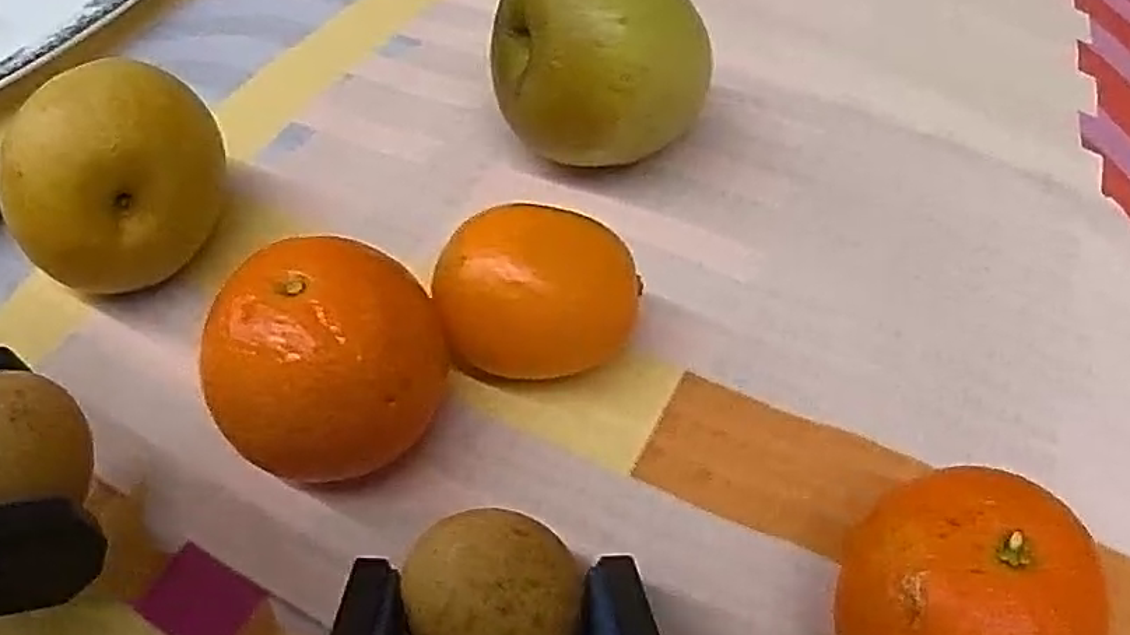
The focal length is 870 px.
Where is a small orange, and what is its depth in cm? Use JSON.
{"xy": [319, 344], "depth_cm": 12.4}
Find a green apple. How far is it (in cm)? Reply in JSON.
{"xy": [599, 42], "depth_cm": 15.9}
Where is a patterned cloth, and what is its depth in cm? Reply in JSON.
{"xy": [1049, 174], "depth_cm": 18.8}
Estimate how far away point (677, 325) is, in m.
0.162
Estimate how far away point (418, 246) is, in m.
0.179
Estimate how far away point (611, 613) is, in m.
0.105
